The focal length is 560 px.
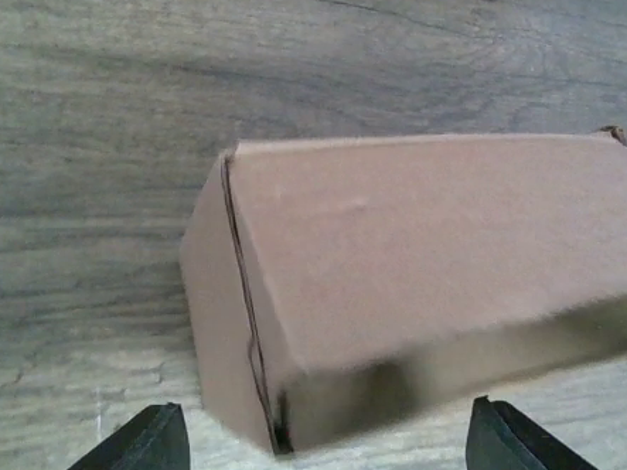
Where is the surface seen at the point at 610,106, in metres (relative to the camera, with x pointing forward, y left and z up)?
(0.289, -0.158, 0.068)

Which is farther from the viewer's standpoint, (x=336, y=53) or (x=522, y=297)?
(x=336, y=53)

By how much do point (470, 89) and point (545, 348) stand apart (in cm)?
17.4

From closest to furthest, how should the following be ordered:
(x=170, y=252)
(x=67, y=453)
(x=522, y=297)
(x=522, y=297), (x=67, y=453), (x=170, y=252)

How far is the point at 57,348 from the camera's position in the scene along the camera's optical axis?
0.618 ft

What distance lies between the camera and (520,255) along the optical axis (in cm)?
9.6

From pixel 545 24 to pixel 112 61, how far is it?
220 millimetres

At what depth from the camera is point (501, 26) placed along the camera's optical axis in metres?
0.28

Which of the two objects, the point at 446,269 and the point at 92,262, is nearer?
the point at 446,269

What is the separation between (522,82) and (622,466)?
184mm

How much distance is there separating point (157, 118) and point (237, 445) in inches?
5.00

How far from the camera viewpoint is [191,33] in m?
0.23

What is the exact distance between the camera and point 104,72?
21.7 cm

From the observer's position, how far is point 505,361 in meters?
0.12

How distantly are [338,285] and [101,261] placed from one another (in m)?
0.14

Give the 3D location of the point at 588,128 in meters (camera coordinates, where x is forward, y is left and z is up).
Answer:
(0.281, -0.141, 0.055)

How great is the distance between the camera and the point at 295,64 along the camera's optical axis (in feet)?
0.79

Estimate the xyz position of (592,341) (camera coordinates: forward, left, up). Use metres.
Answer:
(0.125, -0.064, -0.024)

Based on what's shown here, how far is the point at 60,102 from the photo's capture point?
210 millimetres

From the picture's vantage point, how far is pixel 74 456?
0.18 metres

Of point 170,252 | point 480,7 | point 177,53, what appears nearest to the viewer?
point 170,252

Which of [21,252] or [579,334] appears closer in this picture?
[579,334]
